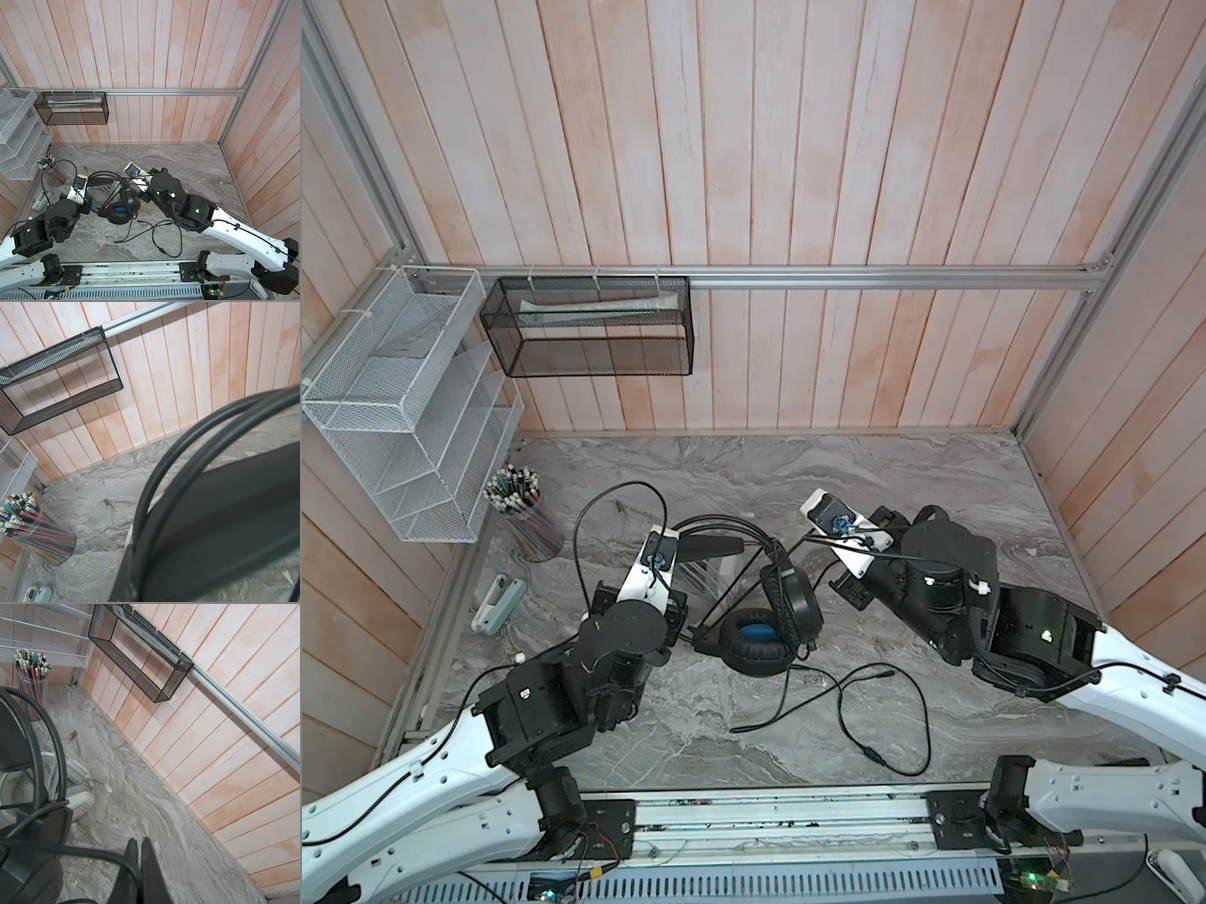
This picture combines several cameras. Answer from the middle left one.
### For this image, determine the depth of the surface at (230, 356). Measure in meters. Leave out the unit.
0.618

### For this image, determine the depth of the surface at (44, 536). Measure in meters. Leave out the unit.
0.359

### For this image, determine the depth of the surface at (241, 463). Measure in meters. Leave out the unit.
0.085

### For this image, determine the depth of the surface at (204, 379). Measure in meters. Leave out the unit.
0.639

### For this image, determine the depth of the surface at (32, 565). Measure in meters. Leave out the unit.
0.421

